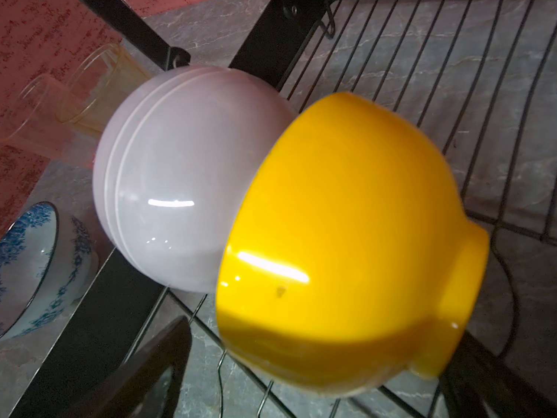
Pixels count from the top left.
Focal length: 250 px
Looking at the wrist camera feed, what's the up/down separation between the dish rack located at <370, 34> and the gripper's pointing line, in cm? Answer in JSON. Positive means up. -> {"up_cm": 10.1}
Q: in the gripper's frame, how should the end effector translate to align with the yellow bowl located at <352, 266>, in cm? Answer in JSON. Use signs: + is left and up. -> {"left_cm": -1.1, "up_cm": 4.6}
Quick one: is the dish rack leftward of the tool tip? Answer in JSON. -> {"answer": false}
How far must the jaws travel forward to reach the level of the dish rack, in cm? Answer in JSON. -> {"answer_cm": 17.3}
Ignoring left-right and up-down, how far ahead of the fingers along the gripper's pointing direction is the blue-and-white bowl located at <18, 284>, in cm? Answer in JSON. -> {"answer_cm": 13.1}
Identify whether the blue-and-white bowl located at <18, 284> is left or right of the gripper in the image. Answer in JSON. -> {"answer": "left"}
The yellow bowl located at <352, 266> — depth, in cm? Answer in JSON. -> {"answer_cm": 5.8}
